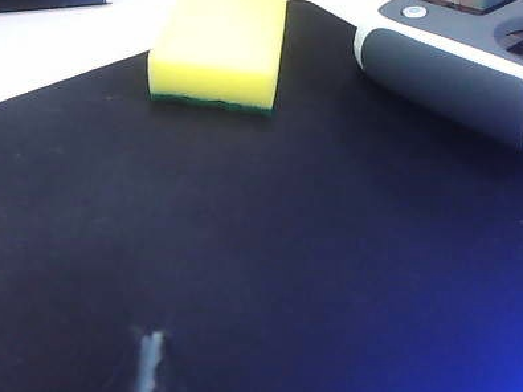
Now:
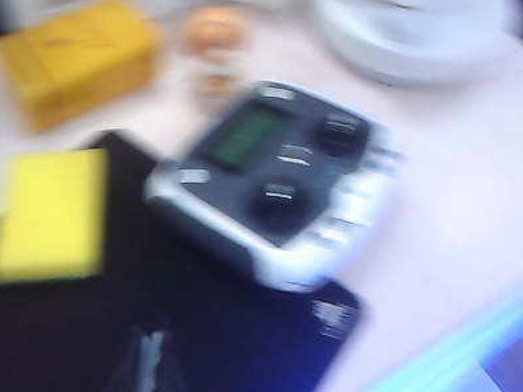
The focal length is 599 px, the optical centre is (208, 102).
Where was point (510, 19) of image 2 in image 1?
out of view
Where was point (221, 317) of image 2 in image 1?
[455, 186]
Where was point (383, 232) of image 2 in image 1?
out of view
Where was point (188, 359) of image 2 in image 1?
[406, 221]
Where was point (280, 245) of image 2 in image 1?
out of view
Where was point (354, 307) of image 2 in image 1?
out of view
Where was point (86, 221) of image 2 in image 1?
[275, 44]
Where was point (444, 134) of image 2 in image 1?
out of view
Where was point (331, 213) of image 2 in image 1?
out of view
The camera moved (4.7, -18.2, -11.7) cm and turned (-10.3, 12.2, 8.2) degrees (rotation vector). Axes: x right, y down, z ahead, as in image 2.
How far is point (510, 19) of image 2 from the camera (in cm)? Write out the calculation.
In image 1: out of view, so can't triangulate
Depth by eye ≈ 61.7 cm
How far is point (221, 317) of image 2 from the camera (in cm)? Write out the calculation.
In image 1: (455, 186)
Lens distortion: small
Corrected for the turn = (455, 186) rotated by (10.3, -12.2, -8.2) degrees = (317, 51)
Disparity in y = 51 − 317 = -266 px
Pixels from centre = 51 − 102 = -51 px
Depth = (focal length × move down − pixels from centre × move ahead) ÷ disparity = (599 × (-18.2) − (-51) × (-11.7)) ÷ (-266) = (-10901.8 − 596.7) ÷ (-266) = -11498.5 ÷ (-266) = 43.2 cm
